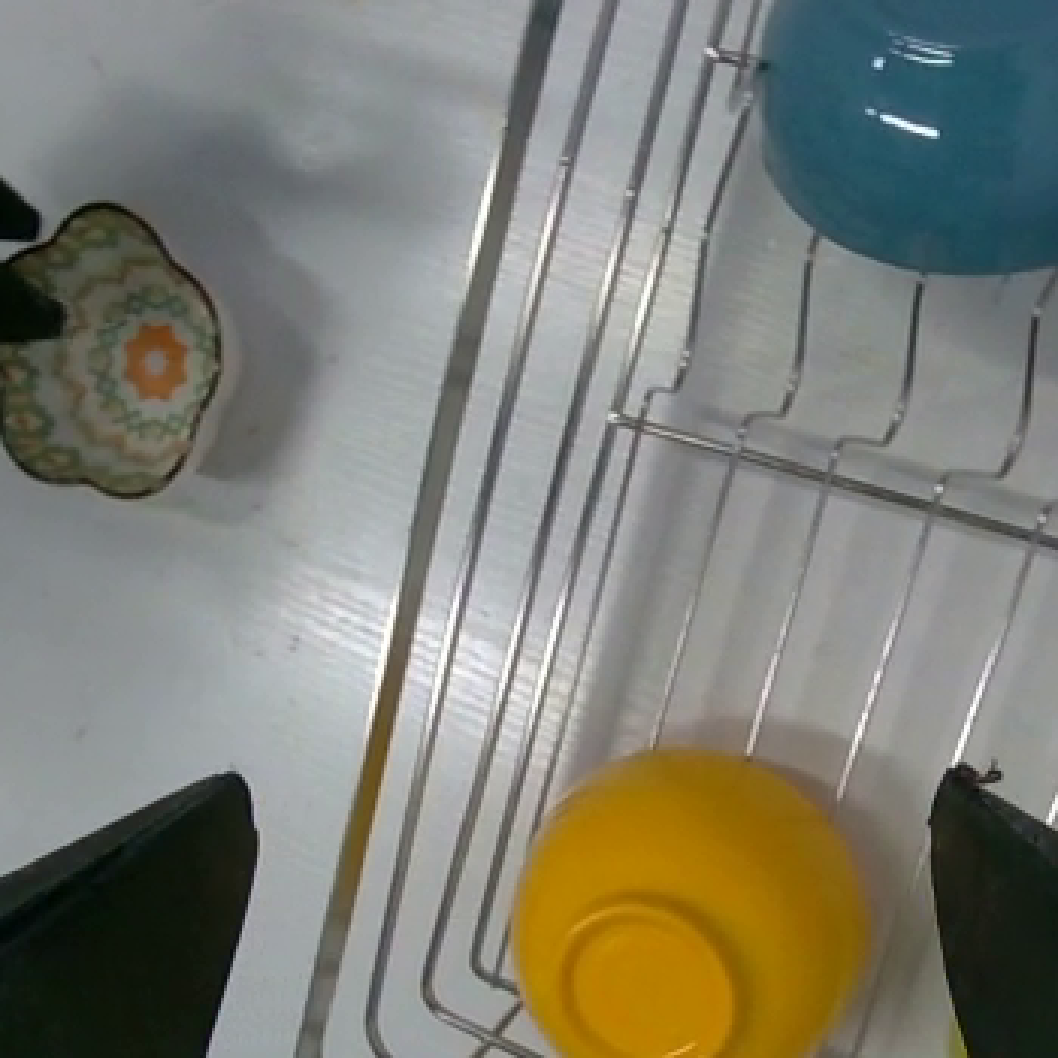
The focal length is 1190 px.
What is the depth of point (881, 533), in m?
0.368
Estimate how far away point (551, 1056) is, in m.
0.428
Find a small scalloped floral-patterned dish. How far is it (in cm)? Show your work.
Location: (110, 406)
Endpoints: (81, 483), (144, 222)
Apparent size = sqrt((144 - 81)^2 + (483 - 222)^2) = 268 px
True size ≈ 9.4 cm
Depth = focal length * true size / apparent size = 1190 * 9.4 / 268 = 41.7 cm
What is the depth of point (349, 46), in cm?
40.3
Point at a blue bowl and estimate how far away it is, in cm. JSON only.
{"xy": [983, 104], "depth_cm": 25.1}
